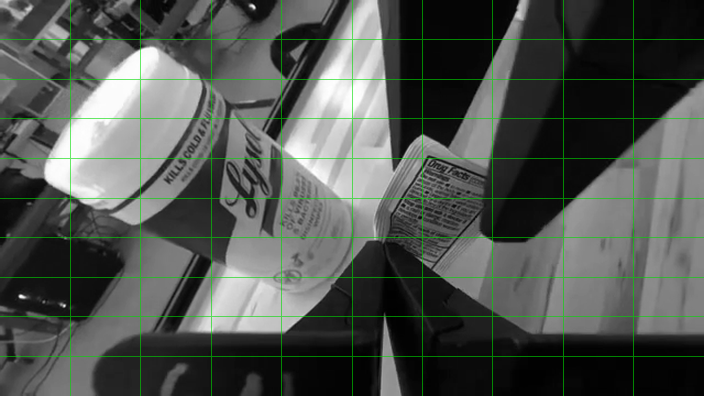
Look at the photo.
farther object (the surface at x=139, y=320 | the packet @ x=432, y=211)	surface at x=139, y=320
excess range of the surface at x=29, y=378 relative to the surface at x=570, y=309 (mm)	2265
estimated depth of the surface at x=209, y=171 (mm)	217
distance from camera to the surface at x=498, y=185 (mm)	63
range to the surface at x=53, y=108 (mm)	3182
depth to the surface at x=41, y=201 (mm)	2647
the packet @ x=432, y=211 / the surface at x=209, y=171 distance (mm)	161
